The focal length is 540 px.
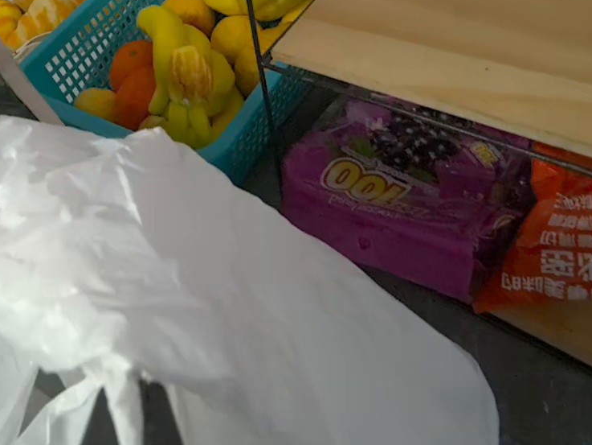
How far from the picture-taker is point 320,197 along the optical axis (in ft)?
1.312

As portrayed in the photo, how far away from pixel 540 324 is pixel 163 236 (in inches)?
13.59

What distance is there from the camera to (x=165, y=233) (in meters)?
0.114

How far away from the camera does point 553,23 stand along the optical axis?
0.333 metres

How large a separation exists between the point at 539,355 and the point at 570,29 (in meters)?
0.189

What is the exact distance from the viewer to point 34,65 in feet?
1.604

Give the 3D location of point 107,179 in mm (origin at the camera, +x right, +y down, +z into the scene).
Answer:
(-42, -8, 118)

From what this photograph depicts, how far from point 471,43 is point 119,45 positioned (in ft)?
1.311

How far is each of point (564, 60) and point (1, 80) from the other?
313 mm

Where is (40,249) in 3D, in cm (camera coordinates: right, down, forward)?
(-5.1, 0.6, 10.3)

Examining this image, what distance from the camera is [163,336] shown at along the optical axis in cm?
9.9

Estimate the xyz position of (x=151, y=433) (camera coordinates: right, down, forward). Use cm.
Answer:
(-2.1, 2.8, 8.2)

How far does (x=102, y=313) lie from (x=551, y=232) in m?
0.327

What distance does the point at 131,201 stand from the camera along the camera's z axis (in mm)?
115

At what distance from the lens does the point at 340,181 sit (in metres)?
0.404

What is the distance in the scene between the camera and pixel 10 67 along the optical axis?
0.304m

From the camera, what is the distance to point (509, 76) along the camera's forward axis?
1.030 feet

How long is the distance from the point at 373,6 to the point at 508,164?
0.130 m
